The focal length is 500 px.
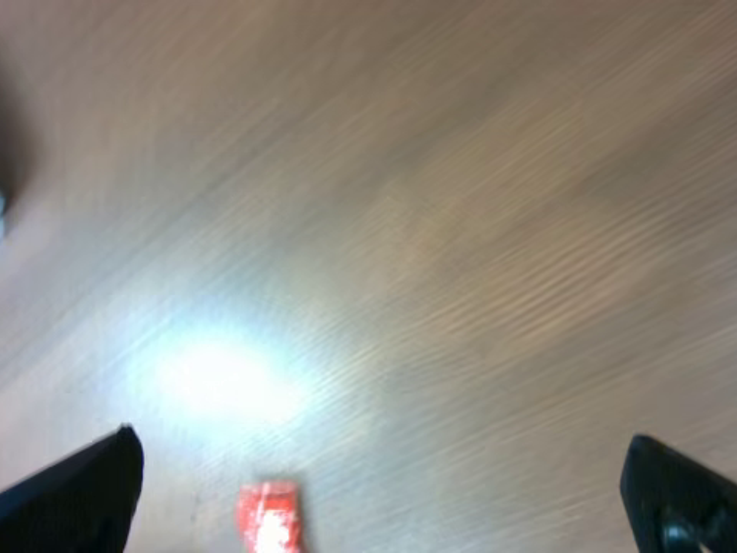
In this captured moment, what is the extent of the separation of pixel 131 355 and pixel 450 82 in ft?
0.776

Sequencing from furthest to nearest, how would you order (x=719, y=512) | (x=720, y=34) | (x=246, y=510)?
1. (x=246, y=510)
2. (x=720, y=34)
3. (x=719, y=512)

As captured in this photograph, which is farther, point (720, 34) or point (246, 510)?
point (246, 510)

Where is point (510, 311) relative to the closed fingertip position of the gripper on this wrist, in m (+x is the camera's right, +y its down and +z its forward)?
(0.063, -0.019, 0.131)

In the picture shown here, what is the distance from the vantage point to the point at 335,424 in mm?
260

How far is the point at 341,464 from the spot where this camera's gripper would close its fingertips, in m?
0.179

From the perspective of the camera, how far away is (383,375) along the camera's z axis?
0.249 meters

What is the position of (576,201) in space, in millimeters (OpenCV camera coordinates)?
(91, -32, 213)

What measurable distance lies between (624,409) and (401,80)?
0.590ft

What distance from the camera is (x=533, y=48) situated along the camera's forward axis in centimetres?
21.4

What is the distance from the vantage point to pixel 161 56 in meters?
0.275

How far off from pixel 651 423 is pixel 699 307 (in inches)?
2.10

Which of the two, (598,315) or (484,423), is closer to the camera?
(598,315)

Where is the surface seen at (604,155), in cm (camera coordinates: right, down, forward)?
(10.0, -5.1, 20.8)

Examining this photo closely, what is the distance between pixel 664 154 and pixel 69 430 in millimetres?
367

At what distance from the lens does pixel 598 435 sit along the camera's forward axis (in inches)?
8.61

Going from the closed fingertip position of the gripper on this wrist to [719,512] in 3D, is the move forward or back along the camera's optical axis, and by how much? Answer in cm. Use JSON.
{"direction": "back", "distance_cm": 2.8}

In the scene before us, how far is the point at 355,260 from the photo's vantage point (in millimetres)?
248

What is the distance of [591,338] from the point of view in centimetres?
21.6

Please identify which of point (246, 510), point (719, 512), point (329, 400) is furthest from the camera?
point (246, 510)

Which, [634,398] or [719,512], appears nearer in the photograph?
[719,512]

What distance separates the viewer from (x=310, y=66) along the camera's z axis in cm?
24.7

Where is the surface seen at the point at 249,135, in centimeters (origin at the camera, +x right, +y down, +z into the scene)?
(-6.2, -7.3, 26.2)

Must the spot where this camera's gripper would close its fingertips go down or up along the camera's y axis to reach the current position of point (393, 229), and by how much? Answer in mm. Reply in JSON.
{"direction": "up", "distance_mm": 57}

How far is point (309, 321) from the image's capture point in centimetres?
26.0

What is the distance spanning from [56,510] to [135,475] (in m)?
0.022

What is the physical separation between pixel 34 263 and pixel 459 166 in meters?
0.272
